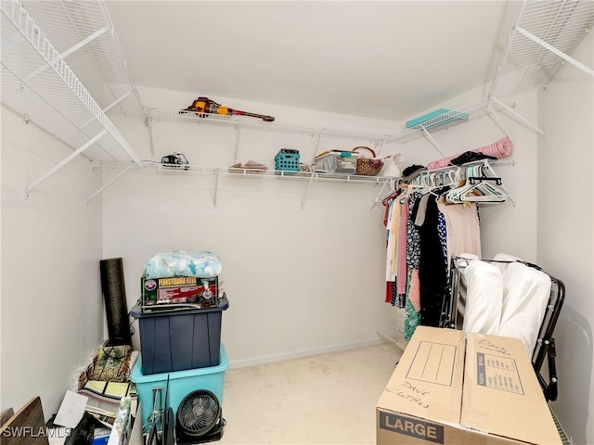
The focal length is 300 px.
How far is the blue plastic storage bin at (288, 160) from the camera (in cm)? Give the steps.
Endpoints: (274, 160), (300, 160)
True size ~ 22.0 cm
Size in the image = 300 - 274 = 26 px
Depth = focal length * true size / size in the image = 300 * 22.0 / 26 = 253.8 cm
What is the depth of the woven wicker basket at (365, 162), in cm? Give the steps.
Endpoints: (356, 164), (383, 163)
True size ~ 24.2 cm
Size in the image = sqrt((383 - 356)**2 + (164 - 163)**2) = 27 px
Depth = focal length * true size / size in the image = 300 * 24.2 / 27 = 268.9 cm
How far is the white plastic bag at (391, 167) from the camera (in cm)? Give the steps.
Endpoints: (395, 153), (395, 178)
True size ~ 23.4 cm
Size in the image = 178 - 153 = 25 px
Depth = focal length * true size / size in the image = 300 * 23.4 / 25 = 280.8 cm
